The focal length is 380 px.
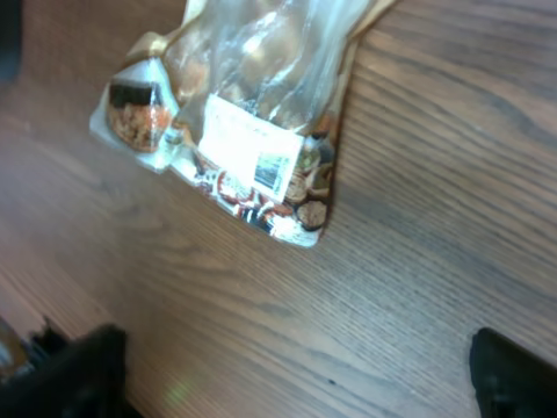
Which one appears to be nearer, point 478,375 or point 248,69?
point 478,375

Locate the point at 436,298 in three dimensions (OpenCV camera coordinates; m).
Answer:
(0.080, 0.046, 0.185)

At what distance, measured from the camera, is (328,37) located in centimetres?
15.5

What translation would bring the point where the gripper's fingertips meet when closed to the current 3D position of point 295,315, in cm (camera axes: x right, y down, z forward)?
(0.4, 3.2, 14.2)

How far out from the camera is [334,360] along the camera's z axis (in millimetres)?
228

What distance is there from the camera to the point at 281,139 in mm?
169

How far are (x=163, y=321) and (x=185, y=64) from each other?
0.20m

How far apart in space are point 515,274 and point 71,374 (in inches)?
6.75

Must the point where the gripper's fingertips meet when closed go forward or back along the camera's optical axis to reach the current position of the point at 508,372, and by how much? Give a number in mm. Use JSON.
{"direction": "back", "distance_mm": 22}

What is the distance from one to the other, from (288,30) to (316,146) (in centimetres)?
5.1

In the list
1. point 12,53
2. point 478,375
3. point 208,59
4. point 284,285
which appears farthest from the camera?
point 12,53

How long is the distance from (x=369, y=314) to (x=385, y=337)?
1.5 cm

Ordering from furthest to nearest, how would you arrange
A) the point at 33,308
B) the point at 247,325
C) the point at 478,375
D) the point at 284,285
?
the point at 33,308 → the point at 247,325 → the point at 284,285 → the point at 478,375

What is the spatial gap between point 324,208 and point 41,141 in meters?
0.28

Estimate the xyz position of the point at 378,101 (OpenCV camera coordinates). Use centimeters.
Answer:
(4.9, -5.2, 17.8)

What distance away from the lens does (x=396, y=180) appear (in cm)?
18.2

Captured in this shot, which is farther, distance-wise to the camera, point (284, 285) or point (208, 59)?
point (284, 285)

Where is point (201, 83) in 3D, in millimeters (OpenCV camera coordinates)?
(-40, -66, 200)

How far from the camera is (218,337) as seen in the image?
0.917 ft

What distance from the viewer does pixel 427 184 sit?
0.17 meters

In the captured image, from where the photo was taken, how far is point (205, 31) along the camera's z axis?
0.20m

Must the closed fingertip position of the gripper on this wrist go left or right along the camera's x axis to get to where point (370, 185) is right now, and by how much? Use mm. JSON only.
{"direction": "right", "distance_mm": 40}

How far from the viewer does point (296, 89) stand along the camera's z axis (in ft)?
0.54

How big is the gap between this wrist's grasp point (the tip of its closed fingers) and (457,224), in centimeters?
11.2

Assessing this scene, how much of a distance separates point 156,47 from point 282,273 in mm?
147

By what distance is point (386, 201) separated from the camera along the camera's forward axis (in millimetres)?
188

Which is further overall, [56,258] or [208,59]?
[56,258]
